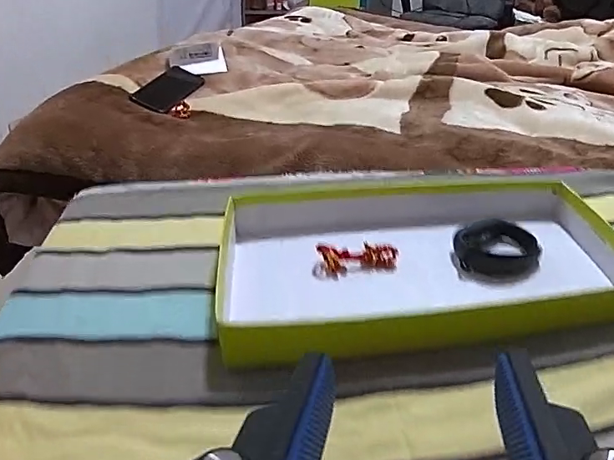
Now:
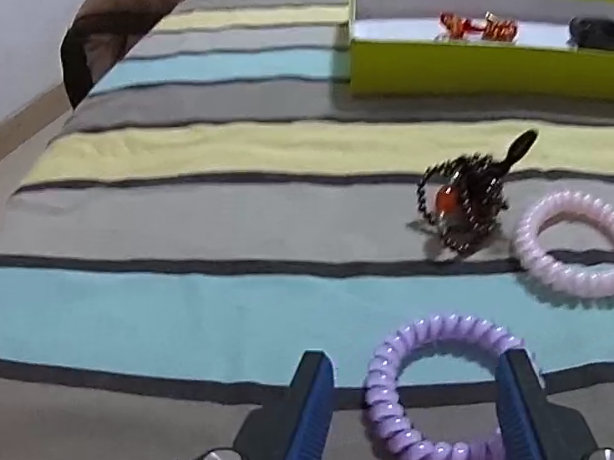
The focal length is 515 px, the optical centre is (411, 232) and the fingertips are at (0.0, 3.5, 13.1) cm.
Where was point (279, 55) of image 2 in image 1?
[158, 301]
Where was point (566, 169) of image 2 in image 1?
[433, 459]
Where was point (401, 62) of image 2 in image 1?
[270, 342]
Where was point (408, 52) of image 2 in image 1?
[276, 334]
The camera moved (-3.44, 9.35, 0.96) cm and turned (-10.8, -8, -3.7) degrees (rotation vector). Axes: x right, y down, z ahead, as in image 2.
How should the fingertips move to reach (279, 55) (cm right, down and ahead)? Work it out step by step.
Match in image 1: (158, 301)
Lens distortion: too large to triangulate
Estimated depth: about 32.1 cm
Right of the camera: about -8.8 cm
Down from the camera: about -11.8 cm
Offset = (right, down, depth) - fingertips = (-8.8, -11.8, 32.1) - (0.0, 3.5, 13.1) = (-8.8, -15.3, 19.0) cm
Would closing now pinch that exact spot? no
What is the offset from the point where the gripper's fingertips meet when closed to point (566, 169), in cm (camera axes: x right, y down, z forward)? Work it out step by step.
Match in image 1: (433, 459)
Lens distortion: too large to triangulate
Estimated depth: about 23.2 cm
Right of the camera: about 7.2 cm
Down from the camera: about -2.9 cm
Offset = (right, down, depth) - fingertips = (7.2, -2.9, 23.2) - (0.0, 3.5, 13.1) = (7.2, -6.4, 10.1) cm
Would closing now pinch that exact spot? no
